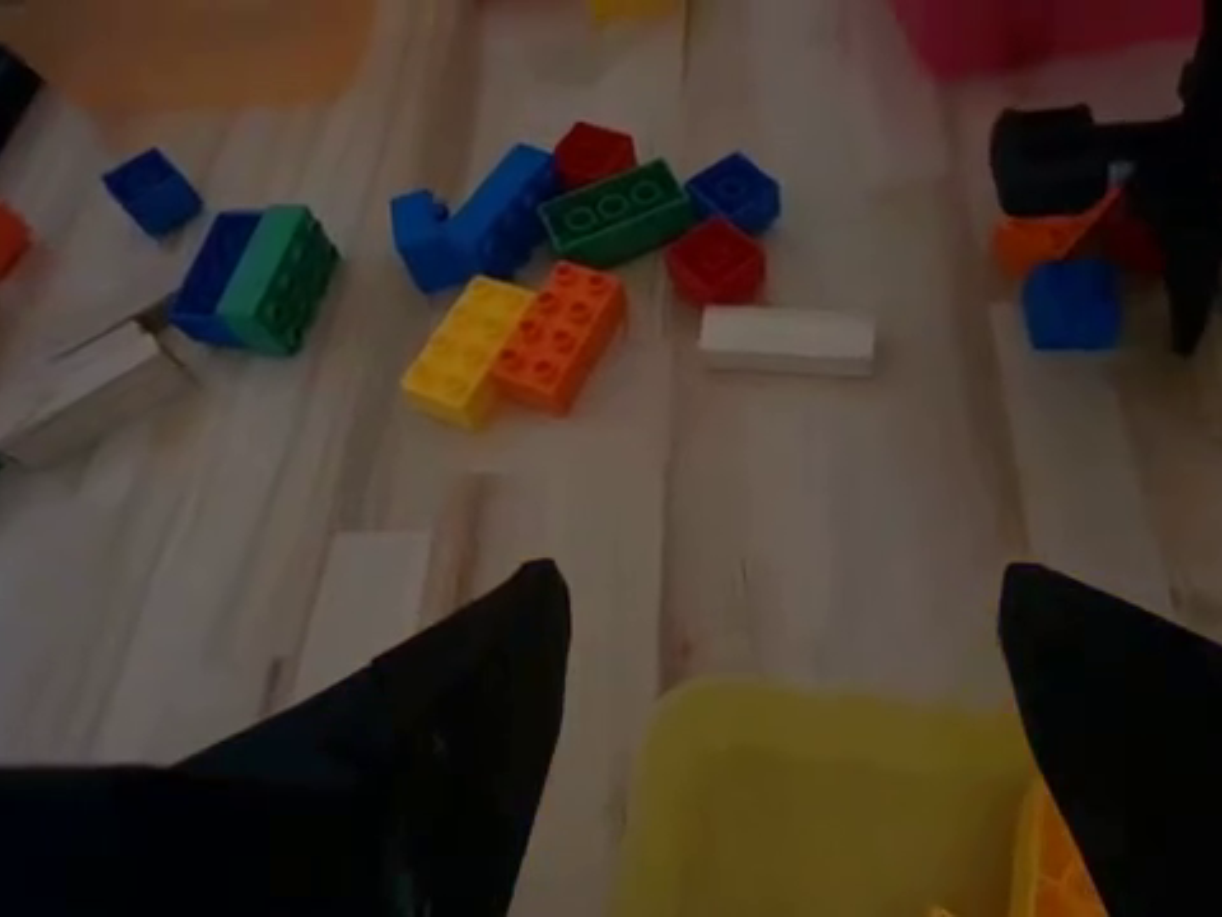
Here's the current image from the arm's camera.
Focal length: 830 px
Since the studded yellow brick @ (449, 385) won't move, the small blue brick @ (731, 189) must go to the left in the image to meet it.
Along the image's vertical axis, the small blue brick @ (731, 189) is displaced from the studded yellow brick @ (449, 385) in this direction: up.
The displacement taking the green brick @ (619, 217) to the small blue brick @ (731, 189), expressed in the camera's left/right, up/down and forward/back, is 5.1 cm to the right, 1.3 cm up and 0.2 cm forward.
